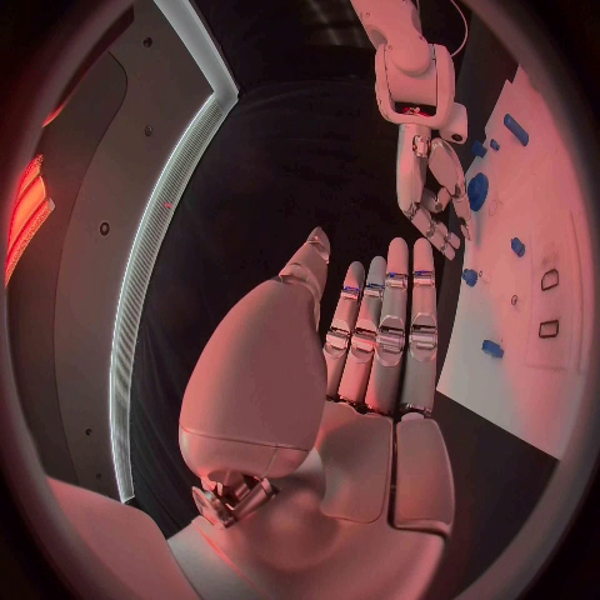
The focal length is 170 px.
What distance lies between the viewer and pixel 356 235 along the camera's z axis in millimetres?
506

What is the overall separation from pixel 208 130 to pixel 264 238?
1.130 metres

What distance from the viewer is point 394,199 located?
490 mm

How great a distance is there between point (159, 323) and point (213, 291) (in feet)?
1.488

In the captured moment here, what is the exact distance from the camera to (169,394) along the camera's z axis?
2.079 ft

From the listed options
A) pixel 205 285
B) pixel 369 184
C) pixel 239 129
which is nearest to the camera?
pixel 369 184

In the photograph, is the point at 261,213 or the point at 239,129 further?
the point at 239,129

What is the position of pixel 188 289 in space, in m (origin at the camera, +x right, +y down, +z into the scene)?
(-0.545, -0.043, 0.702)

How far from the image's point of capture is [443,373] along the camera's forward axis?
22.1cm

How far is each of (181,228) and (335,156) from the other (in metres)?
0.889

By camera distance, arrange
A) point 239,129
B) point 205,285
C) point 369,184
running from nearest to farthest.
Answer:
point 369,184, point 205,285, point 239,129

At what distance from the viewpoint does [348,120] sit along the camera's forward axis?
605mm

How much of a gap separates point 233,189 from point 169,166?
26.07 inches

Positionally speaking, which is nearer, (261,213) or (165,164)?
(261,213)

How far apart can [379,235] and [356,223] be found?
0.261 feet

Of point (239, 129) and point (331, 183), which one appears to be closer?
point (331, 183)

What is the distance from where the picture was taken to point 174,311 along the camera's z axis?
2.326 ft

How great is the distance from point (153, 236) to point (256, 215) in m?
0.809

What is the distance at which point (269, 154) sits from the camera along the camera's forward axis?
704 millimetres

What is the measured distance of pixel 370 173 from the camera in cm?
52.8

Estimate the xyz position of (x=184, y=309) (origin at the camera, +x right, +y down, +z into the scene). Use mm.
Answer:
(-557, 33, 688)

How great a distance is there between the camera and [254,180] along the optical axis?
27.36 inches

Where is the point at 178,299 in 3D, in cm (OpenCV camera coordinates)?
(-62.0, -0.5, 71.5)
